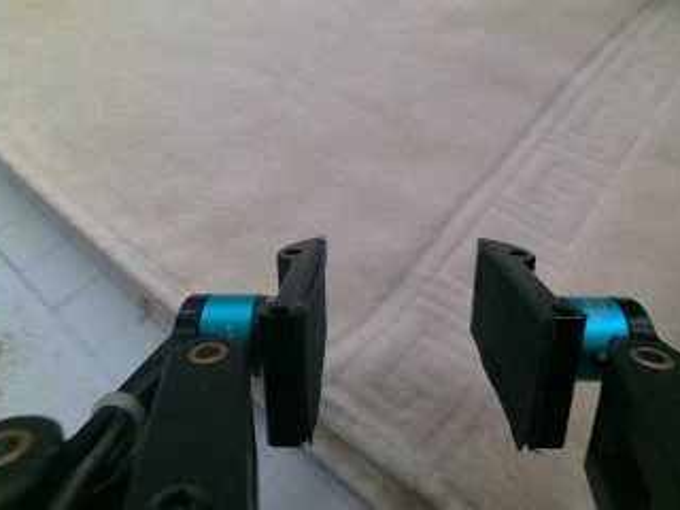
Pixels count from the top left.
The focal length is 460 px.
<question>The point at [419, 304] is how far from the towel located at [332, 128]?
Options: 0.096 m | 0.049 m</question>
<answer>0.096 m</answer>
<question>How far is the point at [332, 279] beyond the point at [538, 406] as seen from the camera?
Options: 0.192 m | 0.092 m</question>
<answer>0.092 m</answer>
<question>How far back from the point at [381, 477] is the towel located at [332, 128] along the optical axis?
Options: 0.041 m | 0.168 m | 0.083 m</question>
<answer>0.083 m</answer>
<question>How far from the point at [551, 277] is the point at [381, 477]?
Options: 0.020 m | 0.092 m | 0.056 m | 0.034 m</question>
<answer>0.092 m</answer>
